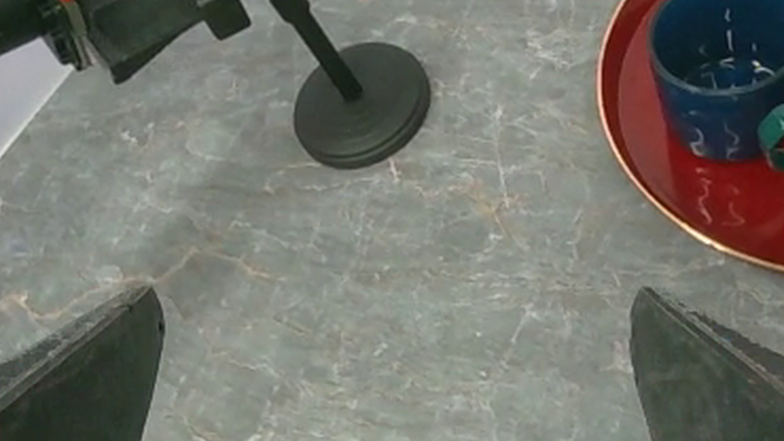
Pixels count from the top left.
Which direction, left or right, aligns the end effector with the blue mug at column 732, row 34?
right
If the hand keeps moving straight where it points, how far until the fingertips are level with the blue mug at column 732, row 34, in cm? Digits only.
32.4
